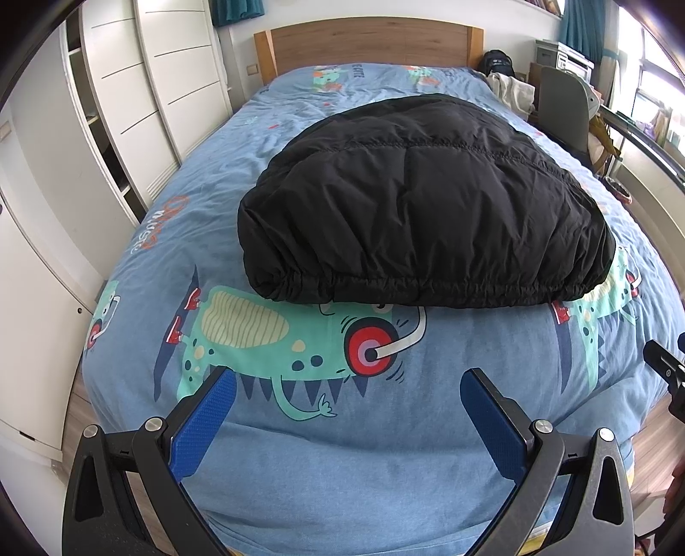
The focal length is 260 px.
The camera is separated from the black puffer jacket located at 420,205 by 23 cm.
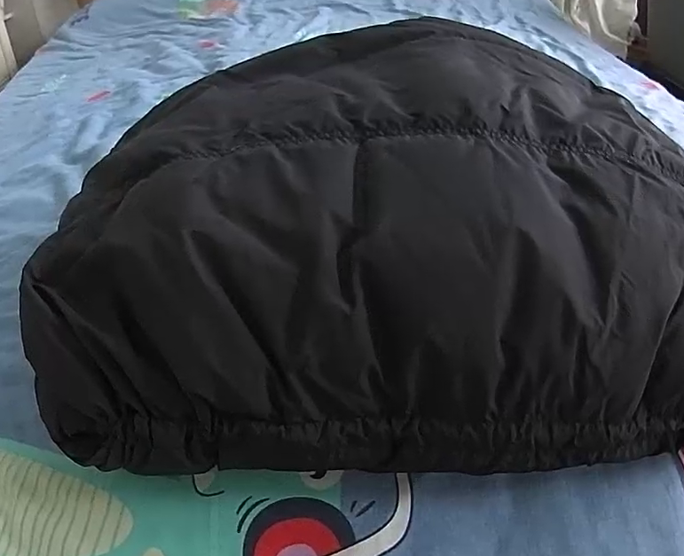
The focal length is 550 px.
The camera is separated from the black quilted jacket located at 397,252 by 25 cm.
